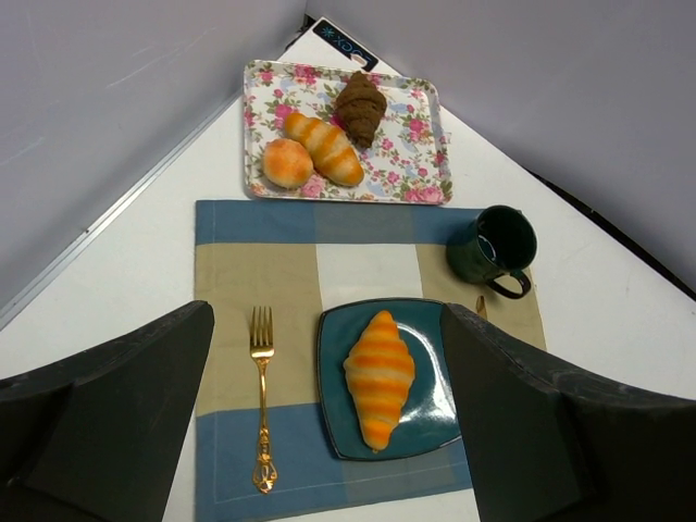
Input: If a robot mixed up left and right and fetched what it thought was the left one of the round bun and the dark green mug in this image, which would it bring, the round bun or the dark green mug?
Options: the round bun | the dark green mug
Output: the dark green mug
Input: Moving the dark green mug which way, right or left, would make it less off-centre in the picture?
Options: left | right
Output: left
